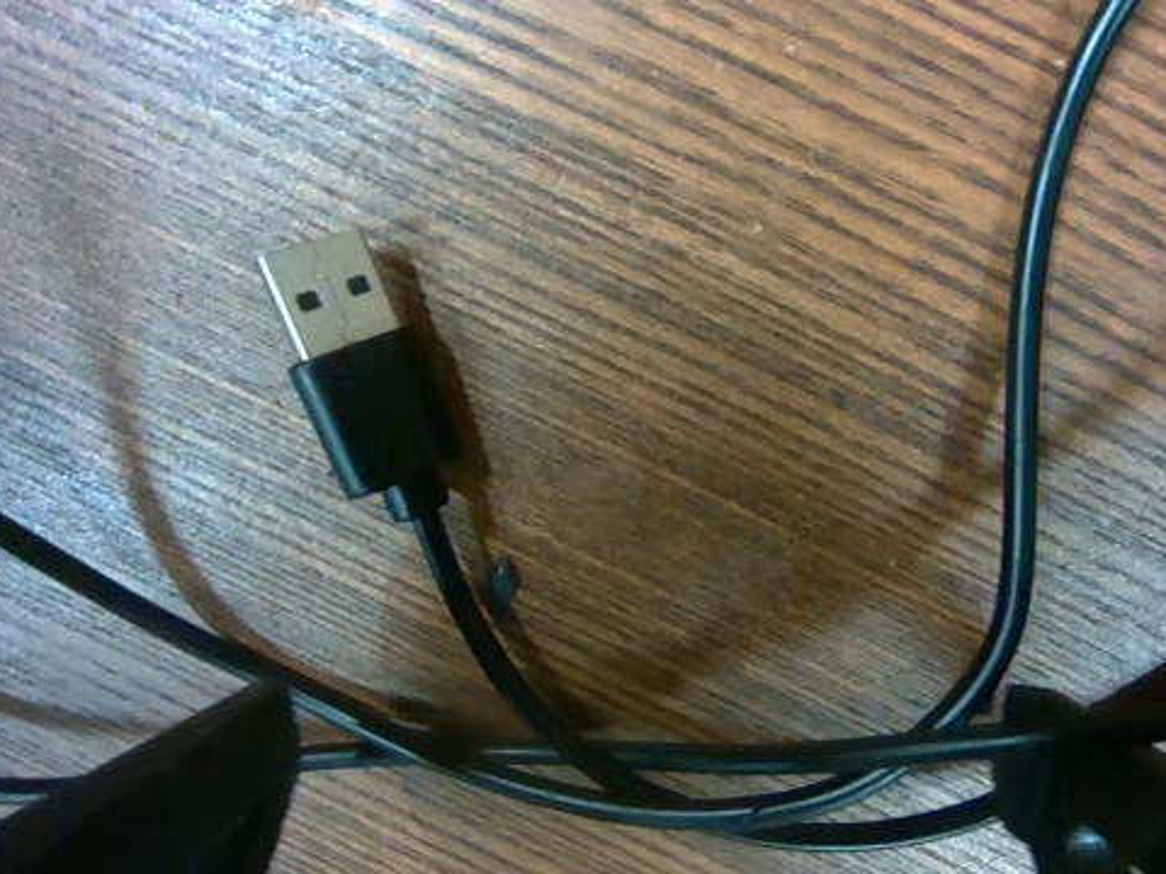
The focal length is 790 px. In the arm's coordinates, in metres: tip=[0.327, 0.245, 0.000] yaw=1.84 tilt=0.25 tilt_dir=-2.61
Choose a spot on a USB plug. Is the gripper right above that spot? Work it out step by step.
USB plug: pixel (360, 372)
Spot straight below the gripper: (662, 681)
Gap right in the image ≈ -0.034 m
Gap up in the image ≈ 0.043 m
Image right, in the arm's axes = (cos(yaw), sin(yaw)) = (cos(1.84), sin(1.84)) = (-0.266, 0.964)
Image up, in the arm's axes = (-sin(yaw), cos(yaw)) = (-0.964, -0.266)
Move = gap right × image right + gap up × image up = -0.034 × (-0.266, 0.964) + 0.043 × (-0.964, -0.266) = (-0.032, -0.044) m
Goal = tip + move = (0.327, 0.245) + (-0.032, -0.044) = (0.295, 0.201) m
Distance to move = √((-0.032)² + (-0.044)²) = 0.054 m
Lined up (within 0.02 m)? 0.054 ≥ 0.02, so no
